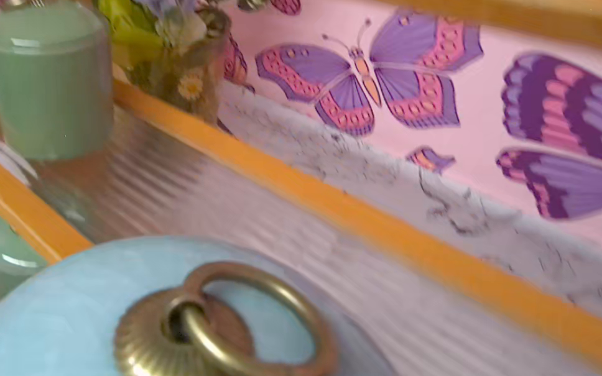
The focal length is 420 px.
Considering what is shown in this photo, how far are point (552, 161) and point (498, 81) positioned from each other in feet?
0.340

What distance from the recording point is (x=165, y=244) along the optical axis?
0.088 m

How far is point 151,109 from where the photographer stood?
0.979 ft

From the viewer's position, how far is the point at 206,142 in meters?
0.279

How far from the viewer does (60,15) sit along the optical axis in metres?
0.205

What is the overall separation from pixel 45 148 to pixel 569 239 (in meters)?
0.541

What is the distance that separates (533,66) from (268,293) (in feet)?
1.800

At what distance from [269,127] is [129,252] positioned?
1.824 ft

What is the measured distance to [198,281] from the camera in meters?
0.076

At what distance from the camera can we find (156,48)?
0.392m

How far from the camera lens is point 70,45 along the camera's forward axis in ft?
0.664

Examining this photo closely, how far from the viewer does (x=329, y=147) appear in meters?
0.614

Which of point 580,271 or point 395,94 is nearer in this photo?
point 580,271

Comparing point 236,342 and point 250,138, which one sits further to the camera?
point 250,138

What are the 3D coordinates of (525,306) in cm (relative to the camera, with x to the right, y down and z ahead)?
(9.3, 4.8, 22.7)

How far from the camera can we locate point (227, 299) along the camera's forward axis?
79 millimetres

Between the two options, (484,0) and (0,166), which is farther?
(0,166)

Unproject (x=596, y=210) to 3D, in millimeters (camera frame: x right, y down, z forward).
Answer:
(306, 21, 585)

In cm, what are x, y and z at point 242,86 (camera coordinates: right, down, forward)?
(-10.9, -17.2, 75.5)

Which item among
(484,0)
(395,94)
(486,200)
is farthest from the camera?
(395,94)

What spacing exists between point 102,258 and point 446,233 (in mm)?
477

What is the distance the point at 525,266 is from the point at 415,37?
27.6 cm

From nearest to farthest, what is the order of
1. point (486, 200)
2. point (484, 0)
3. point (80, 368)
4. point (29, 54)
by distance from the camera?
point (80, 368) → point (484, 0) → point (29, 54) → point (486, 200)
